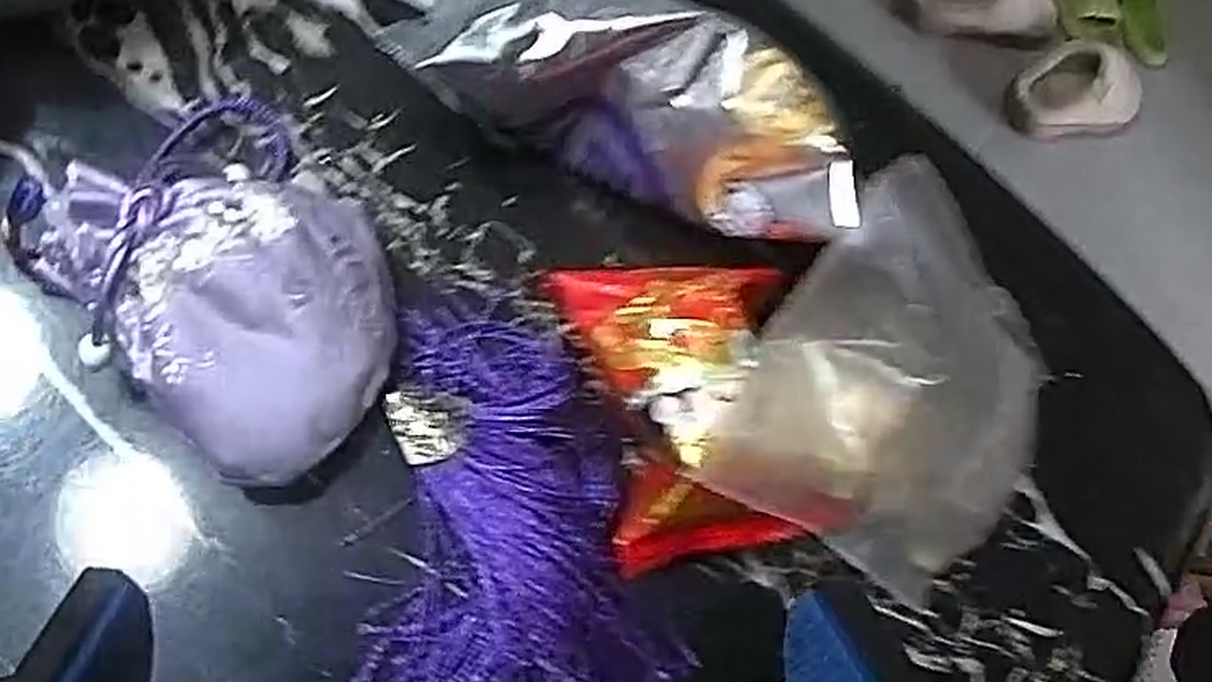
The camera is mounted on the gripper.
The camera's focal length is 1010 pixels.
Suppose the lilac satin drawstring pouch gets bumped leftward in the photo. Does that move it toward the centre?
no
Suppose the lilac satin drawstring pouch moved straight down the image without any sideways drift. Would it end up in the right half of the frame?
no
